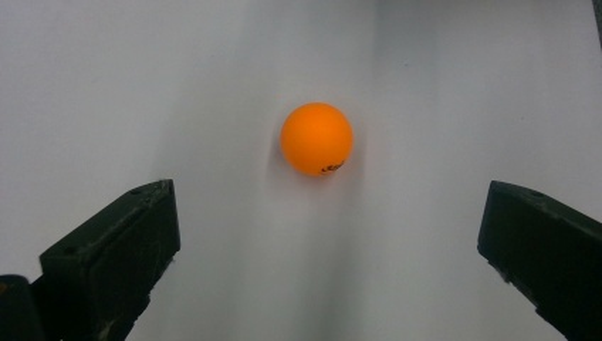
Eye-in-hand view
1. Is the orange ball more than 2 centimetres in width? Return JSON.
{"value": true}
